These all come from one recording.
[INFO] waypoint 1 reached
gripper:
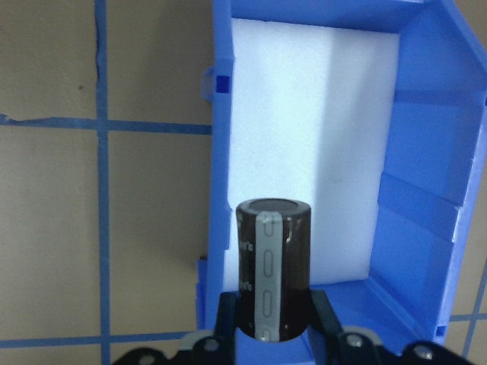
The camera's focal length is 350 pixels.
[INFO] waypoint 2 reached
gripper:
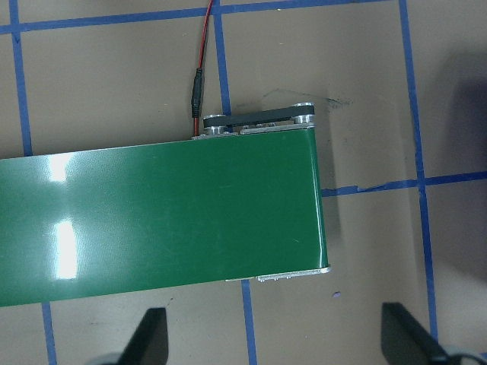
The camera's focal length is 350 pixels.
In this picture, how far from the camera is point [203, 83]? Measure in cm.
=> 42.9 centimeters.
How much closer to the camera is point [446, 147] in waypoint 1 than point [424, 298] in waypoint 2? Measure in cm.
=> 14.2 centimeters.
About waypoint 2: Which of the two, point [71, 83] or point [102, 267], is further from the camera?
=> Point [71, 83].
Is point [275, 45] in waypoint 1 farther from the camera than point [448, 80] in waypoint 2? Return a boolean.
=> False
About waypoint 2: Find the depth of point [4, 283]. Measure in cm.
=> 35.5 centimeters.
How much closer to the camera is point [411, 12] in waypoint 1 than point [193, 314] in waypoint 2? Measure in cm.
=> 11.6 centimeters.
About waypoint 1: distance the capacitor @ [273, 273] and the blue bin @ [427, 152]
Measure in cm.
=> 26.1 centimeters.
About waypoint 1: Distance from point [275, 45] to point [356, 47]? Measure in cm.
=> 8.3 centimeters.
